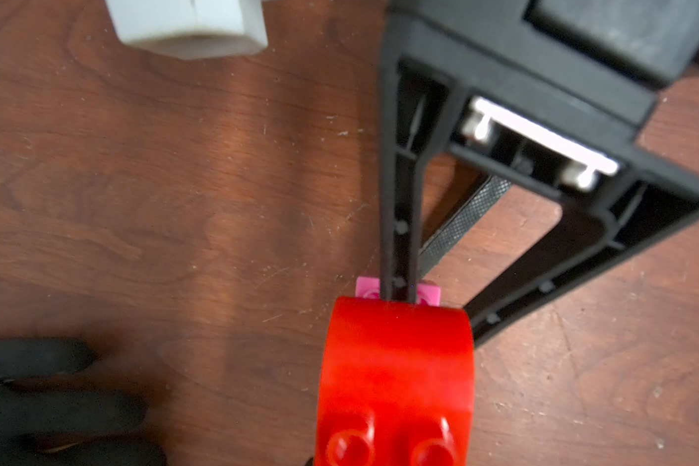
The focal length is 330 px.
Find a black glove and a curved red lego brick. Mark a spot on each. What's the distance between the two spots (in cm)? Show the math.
Black glove: at (19, 432), depth ≈ 15.8 cm
Curved red lego brick: at (395, 375), depth ≈ 7.0 cm
Difference in the image plane ≈ 18.3 cm
Depth difference = 15.8 - 7.0 = 8.8 cm
Straight-line distance = √(difference in the image plane² + depth difference²) = √(18.3² + 8.8²) = 20.3 cm
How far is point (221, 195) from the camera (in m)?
0.165
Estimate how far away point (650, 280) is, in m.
0.160
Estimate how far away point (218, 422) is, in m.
0.175
